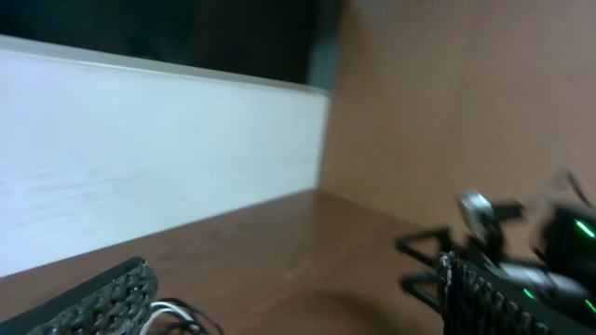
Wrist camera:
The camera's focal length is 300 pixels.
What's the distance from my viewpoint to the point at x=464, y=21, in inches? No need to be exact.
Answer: Maybe 33 inches.
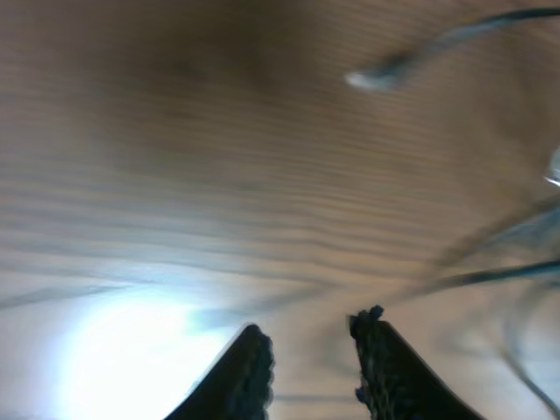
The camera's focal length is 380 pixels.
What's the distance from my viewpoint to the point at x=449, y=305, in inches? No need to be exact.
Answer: Maybe 10 inches.
